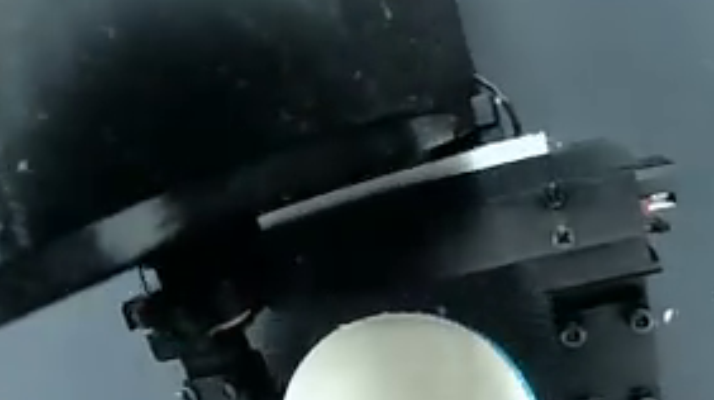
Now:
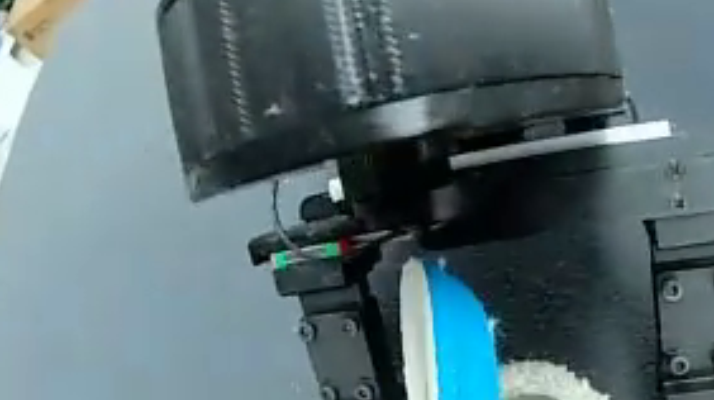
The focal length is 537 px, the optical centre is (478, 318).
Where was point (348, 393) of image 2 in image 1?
out of view
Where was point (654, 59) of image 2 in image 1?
[574, 44]
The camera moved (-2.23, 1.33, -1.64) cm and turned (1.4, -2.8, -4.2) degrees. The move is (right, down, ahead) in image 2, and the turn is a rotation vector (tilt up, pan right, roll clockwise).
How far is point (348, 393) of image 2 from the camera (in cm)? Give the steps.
Match in image 1: out of view, so can't triangulate
Estimated depth ≈ 15.4 cm
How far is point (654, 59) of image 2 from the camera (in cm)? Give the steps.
Match in image 1: (574, 44)
Lens distortion: too large to triangulate
Estimated depth ≈ 20.6 cm
